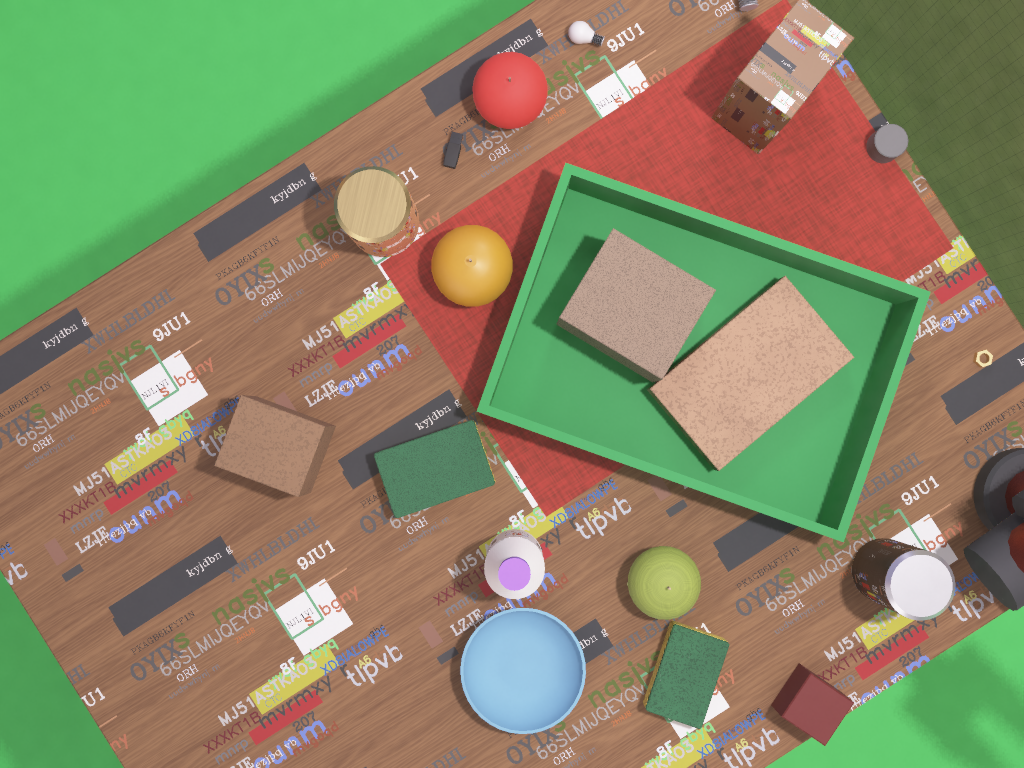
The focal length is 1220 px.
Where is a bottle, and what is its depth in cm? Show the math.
Position in the image: (514, 564)
Edge pixels: (485, 564), (544, 564)
Apparent span = 544 - 485 = 59 px
Physical span ≈ 5.6 cm
Depth = focal length · physical span / apparent span = 1220 · 5.6 / 59 = 115.8 cm
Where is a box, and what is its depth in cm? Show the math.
Position in the image: (635, 306)
Edge pixels: (585, 276), (687, 337)
Apparent span = √((687 - 585)² + (337 - 276)²) = 119 px
Physical span ≈ 11.5 cm
Depth = focal length · physical span / apparent span = 1220 · 11.5 / 119 = 117.9 cm
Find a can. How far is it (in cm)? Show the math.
Position in the image: (376, 211)
Edge pixels: (346, 232), (408, 191)
Apparent span = √((408 - 346)² + (232 - 191)²) = 74 px
Physical span ≈ 7.2 cm
Depth = focal length · physical span / apparent span = 1220 · 7.2 / 74 = 118.7 cm
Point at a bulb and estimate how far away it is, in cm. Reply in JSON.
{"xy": [584, 34], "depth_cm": 125.8}
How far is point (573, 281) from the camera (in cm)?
126.8
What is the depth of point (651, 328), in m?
1.18
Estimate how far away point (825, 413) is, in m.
1.26
